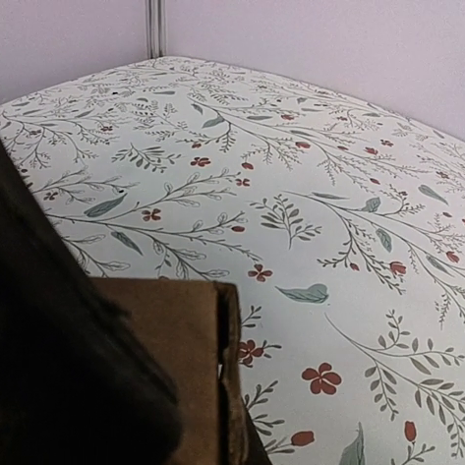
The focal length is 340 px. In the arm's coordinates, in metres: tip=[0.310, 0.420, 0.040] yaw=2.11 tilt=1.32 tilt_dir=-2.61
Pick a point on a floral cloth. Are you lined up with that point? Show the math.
Floral cloth: at (364, 230)
Spot straight below the gripper: (214, 436)
Error right in the picture ≈ 0.104 m
Error up in the picture ≈ 0.124 m
Picture right, in the arm's axes = (cos(yaw), sin(yaw)) = (cos(2.11), sin(2.11)) = (-0.513, 0.858)
Picture up, in the arm's axes = (-sin(yaw), cos(yaw)) = (-0.858, -0.513)
Move = error right * picture right + error up * picture up = 0.104 * (-0.513, 0.858) + 0.124 * (-0.858, -0.513) = (-0.160, 0.026) m
Target = tip + move = (0.310, 0.420) + (-0.160, 0.026) = (0.150, 0.446) m
Distance to move = sqrt((-0.160)^2 + 0.026^2) = 0.162 m
Lined up (within 0.02 m)? 0.162 >= 0.02, so no
